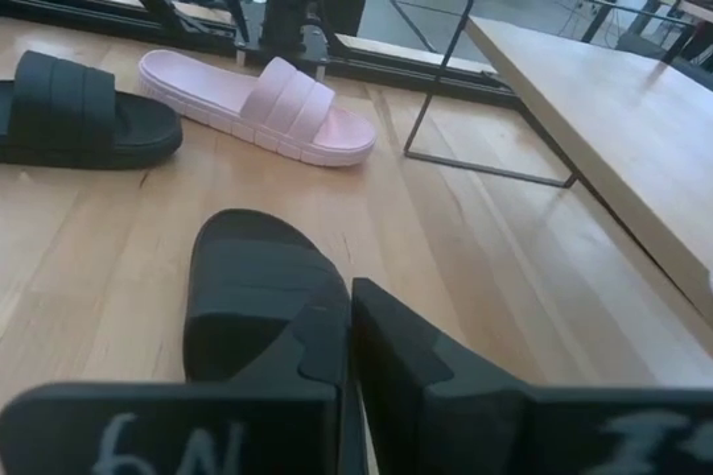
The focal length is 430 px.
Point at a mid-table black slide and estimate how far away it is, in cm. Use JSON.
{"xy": [46, 119], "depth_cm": 30.8}
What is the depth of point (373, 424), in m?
0.085
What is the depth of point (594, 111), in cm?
24.8
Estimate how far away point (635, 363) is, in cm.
31.0
